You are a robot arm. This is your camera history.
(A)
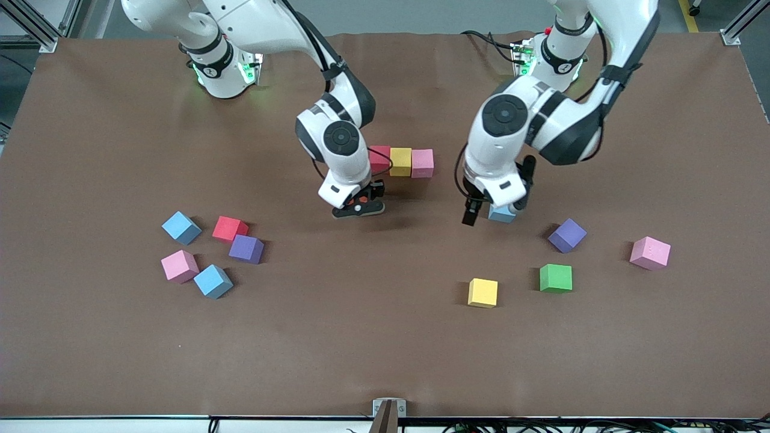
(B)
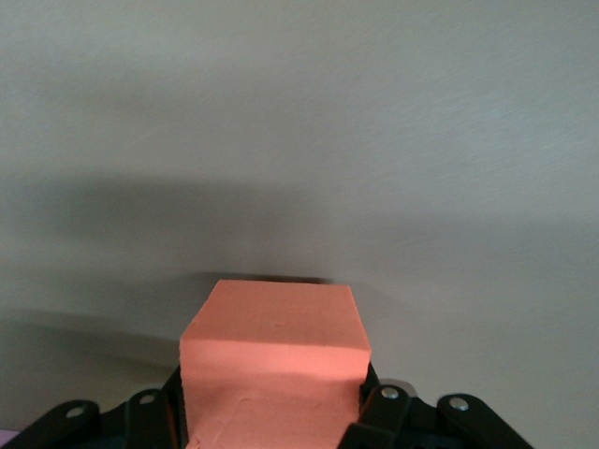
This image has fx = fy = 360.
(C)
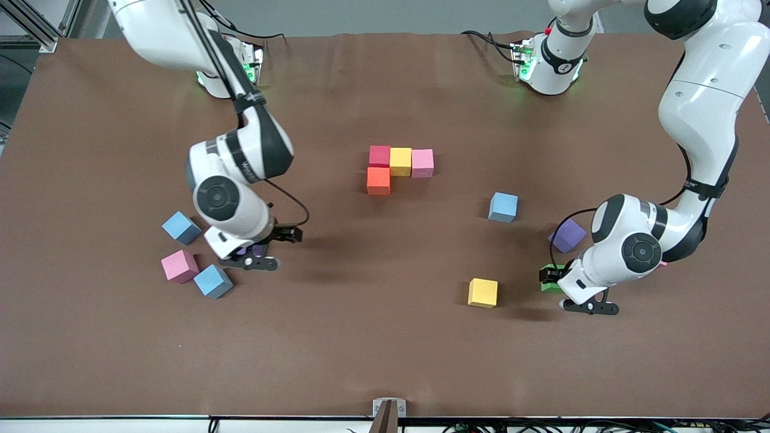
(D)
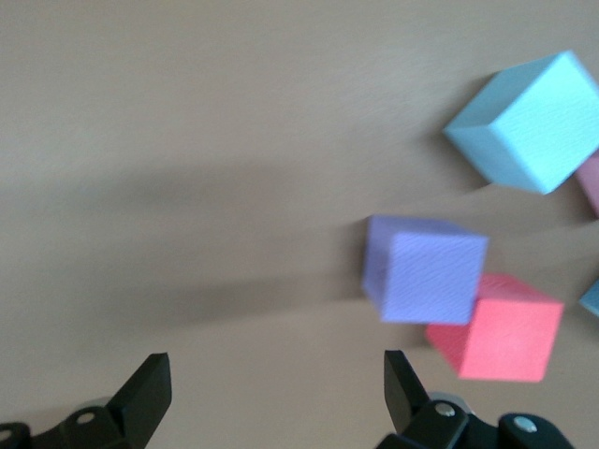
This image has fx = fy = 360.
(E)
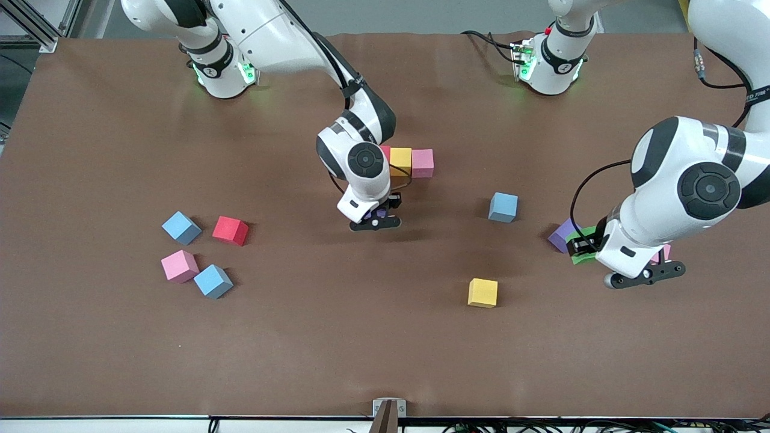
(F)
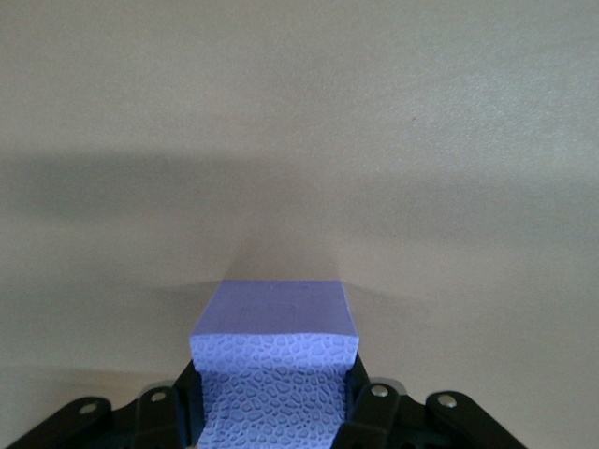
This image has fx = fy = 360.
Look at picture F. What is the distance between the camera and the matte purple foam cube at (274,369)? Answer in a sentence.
From where the picture was taken, the matte purple foam cube at (274,369) is about 12.4 cm away.
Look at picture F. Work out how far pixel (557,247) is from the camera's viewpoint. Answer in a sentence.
From the lens, pixel (557,247) is about 17.6 cm away.
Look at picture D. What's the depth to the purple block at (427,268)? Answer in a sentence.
The photo places the purple block at (427,268) at a depth of 23.2 cm.
